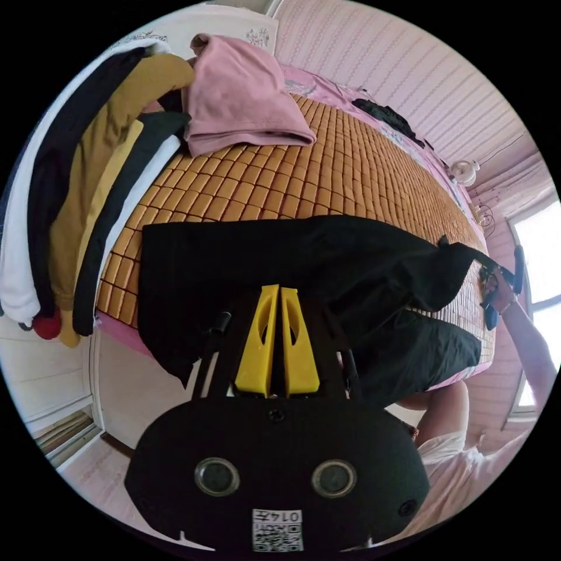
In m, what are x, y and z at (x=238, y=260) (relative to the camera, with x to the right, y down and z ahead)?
(-0.050, -0.030, 0.186)

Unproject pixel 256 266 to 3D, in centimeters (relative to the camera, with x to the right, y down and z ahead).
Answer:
(-2.9, -2.3, 19.0)

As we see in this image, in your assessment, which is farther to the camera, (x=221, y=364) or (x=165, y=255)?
(x=165, y=255)

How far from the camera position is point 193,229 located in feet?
0.592

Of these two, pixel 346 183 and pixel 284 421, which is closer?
pixel 284 421

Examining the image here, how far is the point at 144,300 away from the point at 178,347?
0.231ft

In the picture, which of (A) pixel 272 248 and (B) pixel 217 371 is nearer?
(B) pixel 217 371

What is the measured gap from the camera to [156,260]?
0.164 metres

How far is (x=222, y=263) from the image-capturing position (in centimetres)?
18.2

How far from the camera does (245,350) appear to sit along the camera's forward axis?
0.074 m

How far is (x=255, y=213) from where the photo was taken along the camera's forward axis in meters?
0.217

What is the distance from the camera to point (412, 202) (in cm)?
34.2

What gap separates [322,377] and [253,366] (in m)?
0.031

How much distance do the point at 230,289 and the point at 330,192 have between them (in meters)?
0.233

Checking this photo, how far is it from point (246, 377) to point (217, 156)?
0.325 m

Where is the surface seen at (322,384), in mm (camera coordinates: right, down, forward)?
(17, 41, 61)

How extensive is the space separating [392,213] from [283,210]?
25.9 cm

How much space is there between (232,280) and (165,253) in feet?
0.305

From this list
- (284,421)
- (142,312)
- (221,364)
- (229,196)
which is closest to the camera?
(284,421)

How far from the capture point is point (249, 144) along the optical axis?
0.245m

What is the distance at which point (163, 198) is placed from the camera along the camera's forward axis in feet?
0.616

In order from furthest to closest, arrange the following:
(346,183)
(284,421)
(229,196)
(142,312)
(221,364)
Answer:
1. (346,183)
2. (229,196)
3. (142,312)
4. (221,364)
5. (284,421)

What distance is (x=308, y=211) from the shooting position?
0.236 metres
